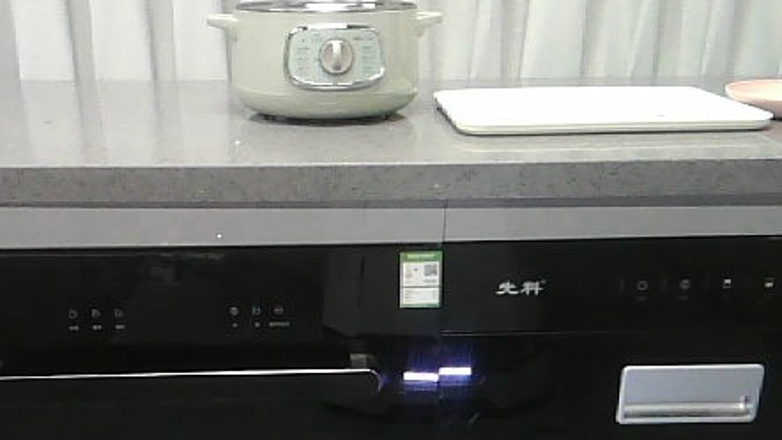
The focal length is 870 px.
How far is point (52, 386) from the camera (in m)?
0.96
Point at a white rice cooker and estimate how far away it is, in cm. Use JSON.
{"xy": [328, 60], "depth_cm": 102.6}
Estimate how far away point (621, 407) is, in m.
1.03
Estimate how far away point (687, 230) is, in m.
0.94
